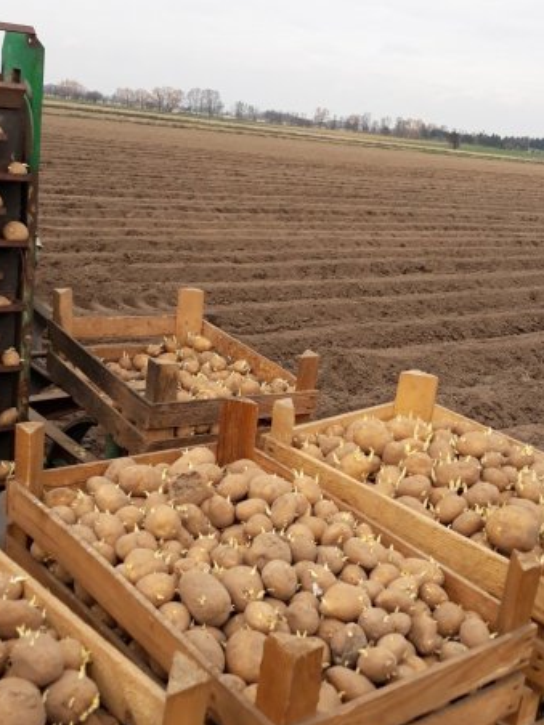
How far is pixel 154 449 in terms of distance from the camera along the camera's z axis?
15.6 feet

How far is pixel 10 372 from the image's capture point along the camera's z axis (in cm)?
472

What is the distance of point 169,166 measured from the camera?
26557mm

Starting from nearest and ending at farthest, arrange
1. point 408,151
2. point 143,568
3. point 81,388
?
point 143,568
point 81,388
point 408,151

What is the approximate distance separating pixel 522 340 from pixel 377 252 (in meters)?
5.10

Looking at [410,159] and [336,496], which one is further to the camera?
[410,159]

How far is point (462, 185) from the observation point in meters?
33.4

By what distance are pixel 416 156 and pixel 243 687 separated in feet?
189

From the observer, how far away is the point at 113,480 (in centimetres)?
380

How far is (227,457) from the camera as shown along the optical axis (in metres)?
4.17

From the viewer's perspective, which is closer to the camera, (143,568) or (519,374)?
(143,568)

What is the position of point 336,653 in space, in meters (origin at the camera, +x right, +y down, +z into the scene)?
(0.21, 0.93, 2.78)

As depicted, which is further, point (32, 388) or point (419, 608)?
point (32, 388)

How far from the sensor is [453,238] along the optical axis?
59.6 ft

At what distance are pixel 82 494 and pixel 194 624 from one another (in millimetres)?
951

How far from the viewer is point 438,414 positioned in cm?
485

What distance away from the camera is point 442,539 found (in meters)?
3.50

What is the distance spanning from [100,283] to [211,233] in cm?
419

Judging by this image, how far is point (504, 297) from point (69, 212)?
812cm

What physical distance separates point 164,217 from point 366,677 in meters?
15.1

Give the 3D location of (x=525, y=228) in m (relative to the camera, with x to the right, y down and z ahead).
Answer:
(6.27, -3.31, 21.66)

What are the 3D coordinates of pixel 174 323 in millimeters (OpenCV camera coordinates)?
(-686, -275, 6256)

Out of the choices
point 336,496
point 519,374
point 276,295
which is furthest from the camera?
point 276,295
